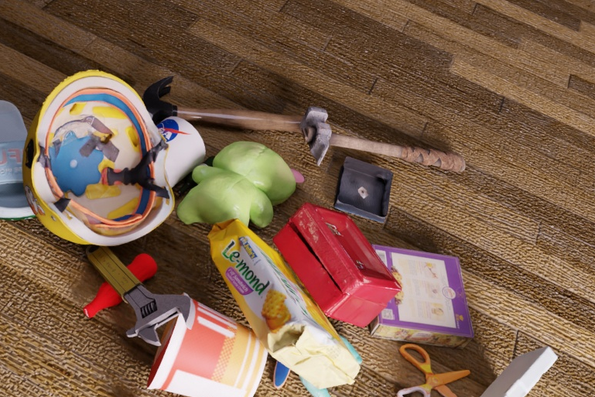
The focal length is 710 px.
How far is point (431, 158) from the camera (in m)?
1.22
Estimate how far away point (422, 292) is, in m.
1.05
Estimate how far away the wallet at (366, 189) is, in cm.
120.1
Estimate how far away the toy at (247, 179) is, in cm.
110.8
